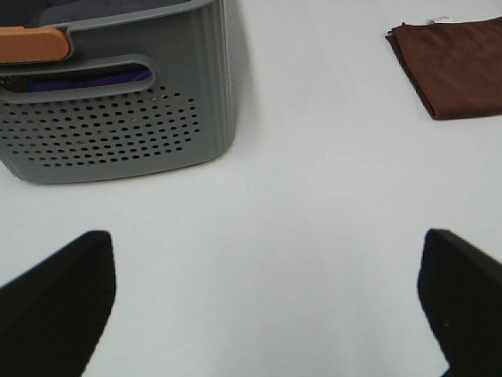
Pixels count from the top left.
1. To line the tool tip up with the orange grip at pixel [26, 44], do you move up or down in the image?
Up.
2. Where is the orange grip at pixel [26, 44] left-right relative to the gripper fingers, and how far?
Left: 15.4 centimetres.
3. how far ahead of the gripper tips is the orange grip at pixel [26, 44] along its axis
19.1 centimetres.
